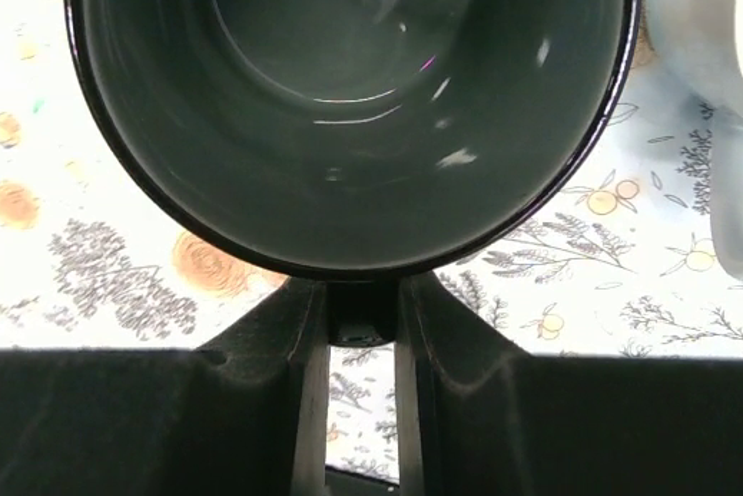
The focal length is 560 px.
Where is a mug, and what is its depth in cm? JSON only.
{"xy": [420, 17], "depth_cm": 15.1}
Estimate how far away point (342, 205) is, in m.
0.120
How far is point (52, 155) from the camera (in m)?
0.268
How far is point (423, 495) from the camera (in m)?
0.066
